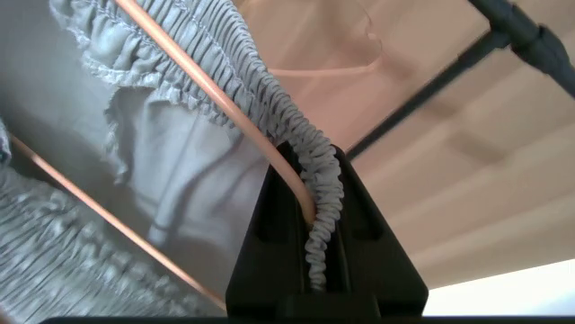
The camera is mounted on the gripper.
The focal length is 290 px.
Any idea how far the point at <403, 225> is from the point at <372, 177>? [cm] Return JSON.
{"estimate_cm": 29.2}
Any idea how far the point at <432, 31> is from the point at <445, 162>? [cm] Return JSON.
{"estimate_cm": 36.3}
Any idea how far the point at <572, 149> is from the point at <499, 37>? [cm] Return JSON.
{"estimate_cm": 56.6}
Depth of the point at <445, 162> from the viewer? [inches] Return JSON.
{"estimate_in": 28.7}
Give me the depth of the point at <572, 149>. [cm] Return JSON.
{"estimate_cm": 64.7}
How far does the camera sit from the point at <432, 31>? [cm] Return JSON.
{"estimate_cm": 48.6}
